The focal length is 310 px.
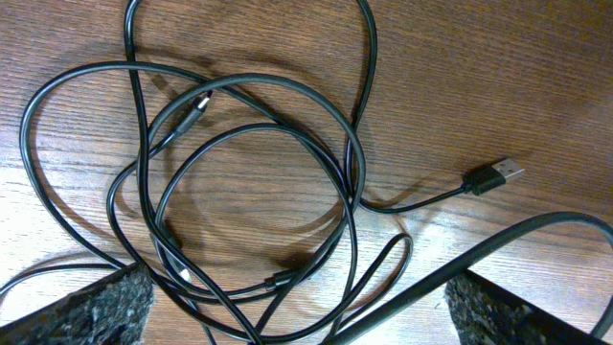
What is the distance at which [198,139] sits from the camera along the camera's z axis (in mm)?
154

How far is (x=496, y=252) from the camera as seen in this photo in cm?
21.2

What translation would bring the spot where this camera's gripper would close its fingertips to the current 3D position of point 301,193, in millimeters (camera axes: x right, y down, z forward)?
(-3, -23, 79)

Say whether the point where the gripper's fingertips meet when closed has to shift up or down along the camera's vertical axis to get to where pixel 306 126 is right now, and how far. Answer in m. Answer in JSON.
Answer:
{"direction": "up", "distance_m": 0.057}

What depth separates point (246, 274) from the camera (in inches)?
7.64

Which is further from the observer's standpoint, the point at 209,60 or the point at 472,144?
the point at 472,144

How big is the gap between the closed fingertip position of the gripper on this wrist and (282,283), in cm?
10.5

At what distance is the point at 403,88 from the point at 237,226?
4.61 inches

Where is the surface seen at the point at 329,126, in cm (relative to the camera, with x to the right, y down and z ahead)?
(1.1, -2.4, 15.9)

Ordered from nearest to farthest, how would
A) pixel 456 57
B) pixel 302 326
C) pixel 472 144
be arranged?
1. pixel 456 57
2. pixel 472 144
3. pixel 302 326

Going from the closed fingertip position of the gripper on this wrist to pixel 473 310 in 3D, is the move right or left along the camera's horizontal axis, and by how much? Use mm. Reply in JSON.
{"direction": "right", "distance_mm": 46}

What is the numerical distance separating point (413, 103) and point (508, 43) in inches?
2.11

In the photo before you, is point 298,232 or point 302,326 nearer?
point 298,232

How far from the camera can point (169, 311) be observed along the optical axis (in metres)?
0.200

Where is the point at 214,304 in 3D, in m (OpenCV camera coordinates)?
(-0.057, 0.080, 0.189)

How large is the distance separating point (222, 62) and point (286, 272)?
0.414 ft

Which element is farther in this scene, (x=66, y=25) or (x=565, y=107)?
(x=565, y=107)

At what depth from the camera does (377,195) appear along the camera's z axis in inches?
7.10

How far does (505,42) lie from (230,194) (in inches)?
6.28

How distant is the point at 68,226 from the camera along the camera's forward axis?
0.164 metres

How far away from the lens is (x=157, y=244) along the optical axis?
169 mm

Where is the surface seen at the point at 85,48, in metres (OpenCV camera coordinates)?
(-0.095, -0.053, 0.132)

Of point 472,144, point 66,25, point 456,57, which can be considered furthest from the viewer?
point 472,144

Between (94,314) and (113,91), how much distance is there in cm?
10.7

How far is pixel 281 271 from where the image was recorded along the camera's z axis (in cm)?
19.6

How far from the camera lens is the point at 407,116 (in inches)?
6.37

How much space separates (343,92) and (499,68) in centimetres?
8.1
